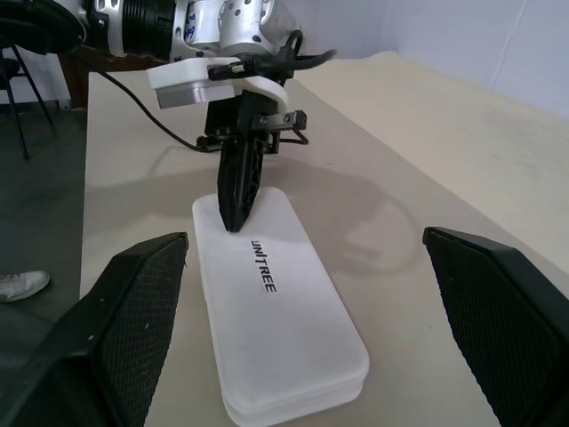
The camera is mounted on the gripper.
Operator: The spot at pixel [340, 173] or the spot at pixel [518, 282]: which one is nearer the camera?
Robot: The spot at pixel [518, 282]
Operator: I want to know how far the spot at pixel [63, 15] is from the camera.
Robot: ~26.9 cm
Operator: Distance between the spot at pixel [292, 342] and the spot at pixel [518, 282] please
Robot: ~16.2 cm
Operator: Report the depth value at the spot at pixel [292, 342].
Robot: ~20.9 cm
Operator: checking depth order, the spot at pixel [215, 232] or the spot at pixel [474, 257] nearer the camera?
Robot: The spot at pixel [474, 257]
